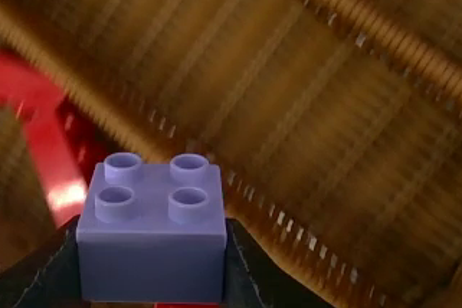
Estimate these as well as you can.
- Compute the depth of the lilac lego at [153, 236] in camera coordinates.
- 12.4 centimeters
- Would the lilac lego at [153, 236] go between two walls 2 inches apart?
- yes
